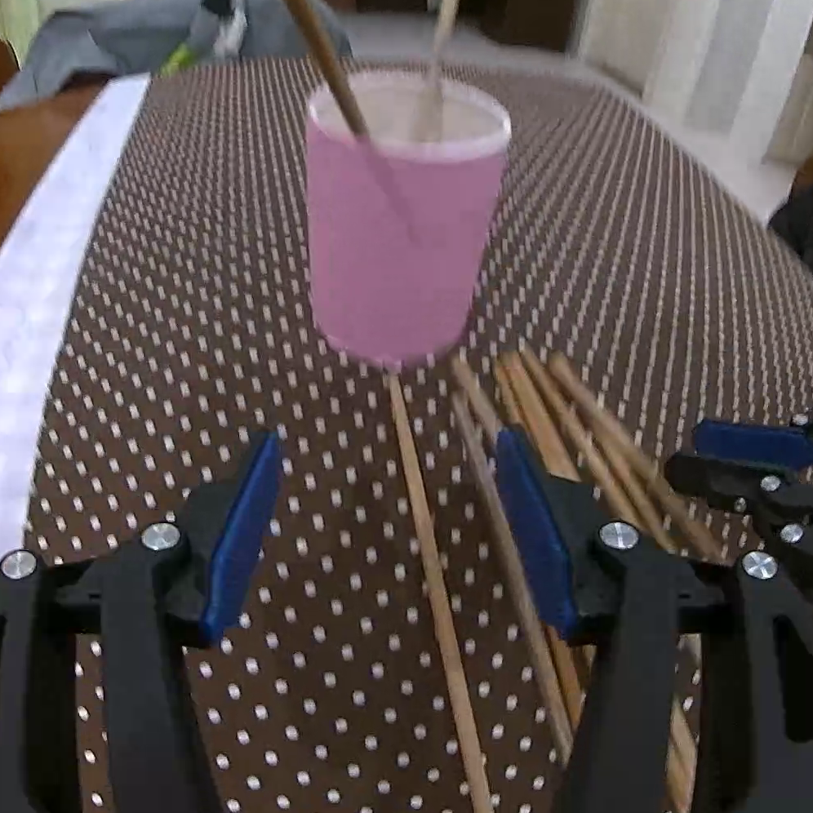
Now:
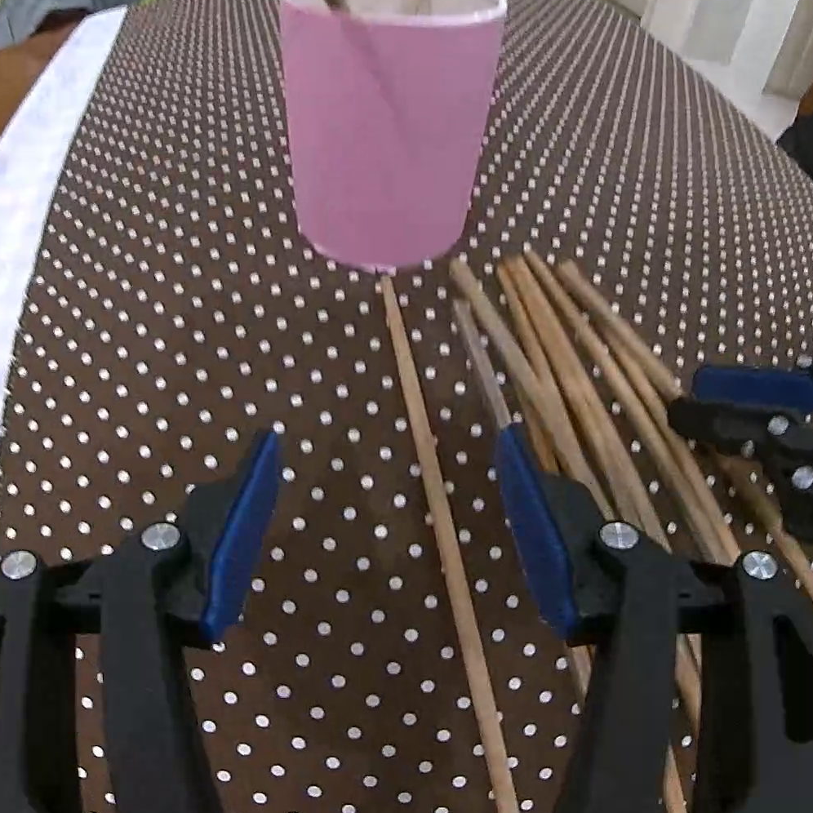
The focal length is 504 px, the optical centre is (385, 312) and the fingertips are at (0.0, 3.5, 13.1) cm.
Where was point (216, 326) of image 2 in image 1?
[237, 409]
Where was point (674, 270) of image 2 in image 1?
[660, 357]
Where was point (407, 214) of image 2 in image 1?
[413, 317]
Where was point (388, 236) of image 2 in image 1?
[396, 335]
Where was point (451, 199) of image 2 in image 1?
[453, 303]
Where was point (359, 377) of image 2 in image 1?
[367, 463]
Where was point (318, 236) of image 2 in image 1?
[332, 331]
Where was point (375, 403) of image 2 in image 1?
[380, 486]
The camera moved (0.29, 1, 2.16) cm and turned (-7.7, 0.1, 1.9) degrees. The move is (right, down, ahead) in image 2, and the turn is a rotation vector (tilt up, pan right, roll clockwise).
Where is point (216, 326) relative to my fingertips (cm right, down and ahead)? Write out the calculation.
In image 1: (237, 409)
Lens distortion: small
With the camera's turn undone = (237, 409) rotated by (7.7, -0.1, -1.9) degrees = (241, 345)
Shift in x = 241 − 216 = 25 px
Pixels from centre = 241 − 385 = -144 px
Depth = (focal length × move right − pixels from centre × move ahead) ÷ shift = (504 × 0.29 − (-144) × 2.16) ÷ 25 = (146.16 − (-311.04)) ÷ 25 = 457.2 ÷ 25 = 18.3 cm
Right of the camera ≈ -6.4 cm
Down from the camera ≈ 0.5 cm
From the fingertips = (right, down, depth) − fingertips = (-6.4, 0.5, 18.3) − (0.0, 3.5, 13.1) = (-6.4, -3.0, 5.2) cm
If I closed now, would that point be between the fingertips? no
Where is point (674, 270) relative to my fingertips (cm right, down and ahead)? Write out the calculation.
In image 1: (660, 357)
Lens distortion: too large to triangulate
Estimated depth ≈ 22.3 cm
Right of the camera ≈ 14.6 cm
Down from the camera ≈ -2.1 cm
From the fingertips = (right, down, depth) − fingertips = (14.6, -2.1, 22.3) − (0.0, 3.5, 13.1) = (14.6, -5.6, 9.2) cm
If I closed now, would that point be between the fingertips? no
